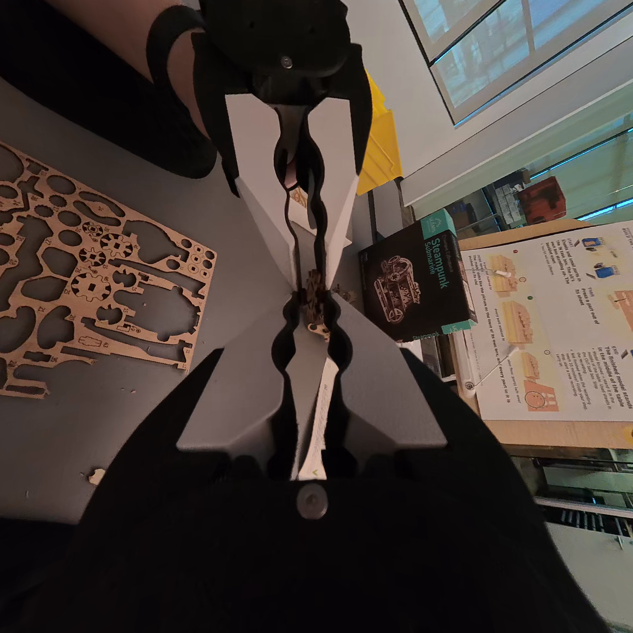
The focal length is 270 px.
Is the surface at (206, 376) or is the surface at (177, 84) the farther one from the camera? the surface at (177, 84)
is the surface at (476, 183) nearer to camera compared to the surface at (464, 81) no
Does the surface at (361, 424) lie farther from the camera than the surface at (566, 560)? no
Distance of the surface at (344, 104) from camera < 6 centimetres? no
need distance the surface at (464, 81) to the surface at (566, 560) about 510.4 centimetres
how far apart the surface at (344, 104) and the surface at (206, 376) about 15.3 centimetres
